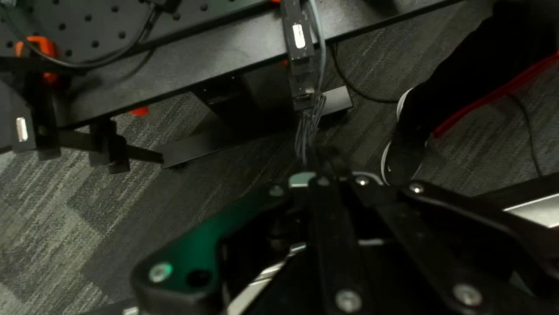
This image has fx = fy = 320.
[request] How far are the shoe seen at <403, 148> and the point at <151, 95> from each other? Roughly is fine.
[reply] 84 cm
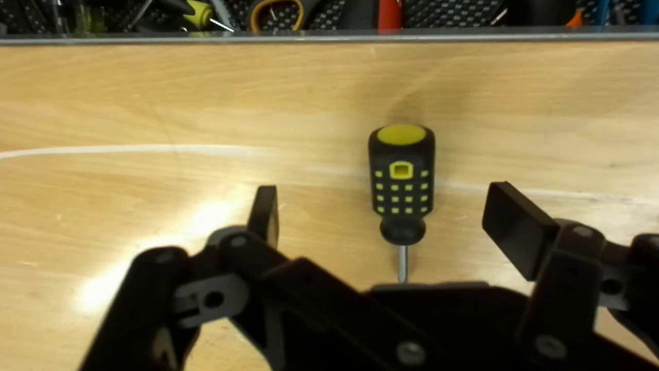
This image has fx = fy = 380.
[request] How far are the point at <288, 266> and the point at <193, 337> from each other? Roughly is fine.
[reply] 3 cm
